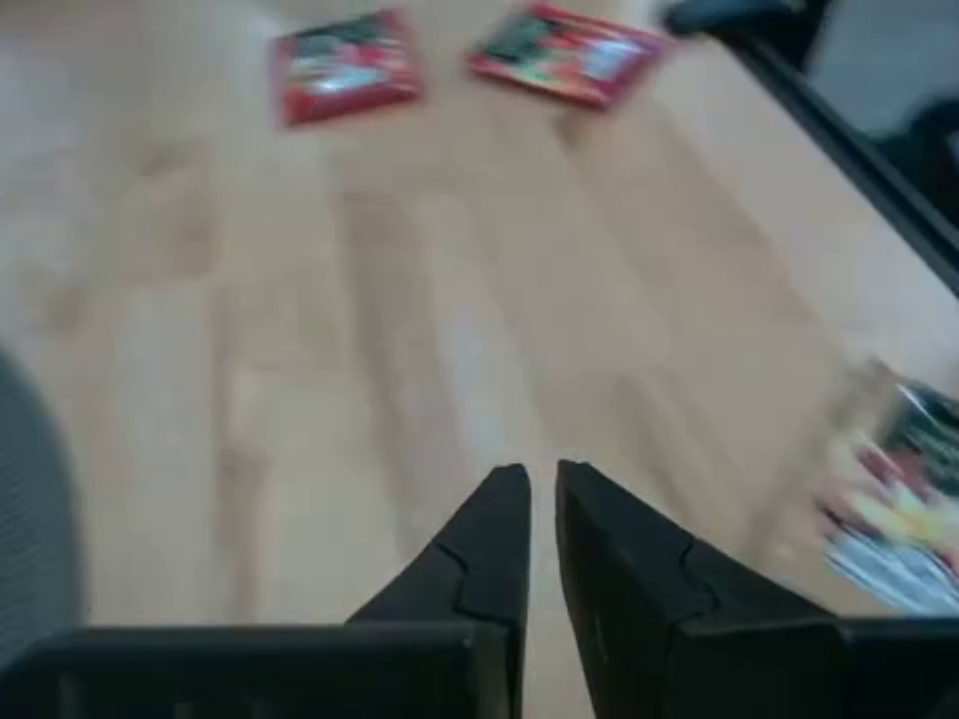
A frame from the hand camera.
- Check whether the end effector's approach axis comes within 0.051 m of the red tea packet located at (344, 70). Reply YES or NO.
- NO
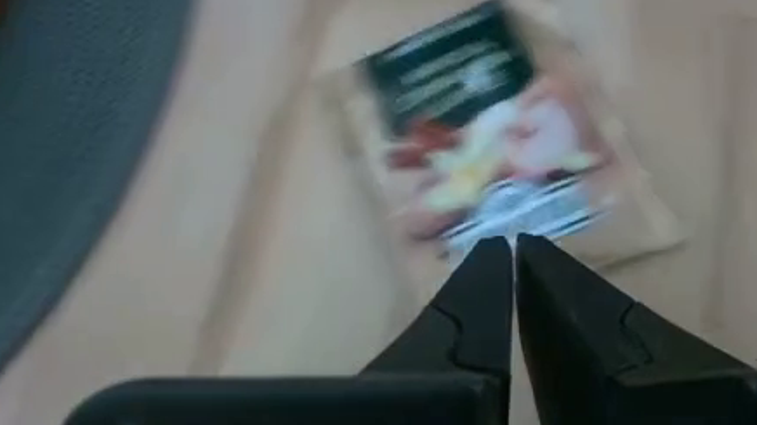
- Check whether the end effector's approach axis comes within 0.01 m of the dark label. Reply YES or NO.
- NO
